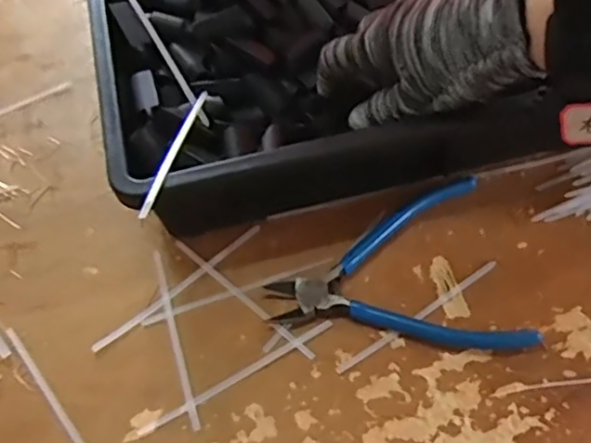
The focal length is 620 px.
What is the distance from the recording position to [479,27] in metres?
0.301

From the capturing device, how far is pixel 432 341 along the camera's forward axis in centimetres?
33.2

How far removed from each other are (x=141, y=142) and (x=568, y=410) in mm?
270

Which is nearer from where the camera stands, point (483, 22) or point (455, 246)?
point (483, 22)

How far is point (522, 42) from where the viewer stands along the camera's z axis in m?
0.286

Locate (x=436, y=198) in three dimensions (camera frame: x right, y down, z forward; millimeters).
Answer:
(89, -15, 388)

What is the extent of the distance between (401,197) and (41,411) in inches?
9.21

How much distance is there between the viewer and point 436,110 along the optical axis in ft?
1.117

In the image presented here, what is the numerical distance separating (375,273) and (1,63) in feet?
1.058

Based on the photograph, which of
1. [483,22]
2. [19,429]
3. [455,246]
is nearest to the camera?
[483,22]

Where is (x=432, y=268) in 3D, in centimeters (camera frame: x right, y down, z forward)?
(8.2, 2.8, 36.2)

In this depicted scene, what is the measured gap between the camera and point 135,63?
413 millimetres

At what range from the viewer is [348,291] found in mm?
358

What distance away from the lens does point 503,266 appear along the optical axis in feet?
1.175

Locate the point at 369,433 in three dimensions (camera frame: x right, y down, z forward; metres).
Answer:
(0.038, 0.109, 0.310)

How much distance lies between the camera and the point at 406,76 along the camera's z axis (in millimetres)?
334

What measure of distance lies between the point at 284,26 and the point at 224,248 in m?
0.162

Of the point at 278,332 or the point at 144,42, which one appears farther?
the point at 144,42

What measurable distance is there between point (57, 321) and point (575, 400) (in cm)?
28.9

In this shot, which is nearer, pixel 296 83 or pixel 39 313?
pixel 39 313

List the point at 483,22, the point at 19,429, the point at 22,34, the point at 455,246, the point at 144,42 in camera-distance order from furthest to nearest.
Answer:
the point at 22,34 → the point at 144,42 → the point at 455,246 → the point at 19,429 → the point at 483,22

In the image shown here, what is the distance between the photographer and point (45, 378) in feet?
1.148

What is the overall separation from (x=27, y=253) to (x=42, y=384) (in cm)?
8.9
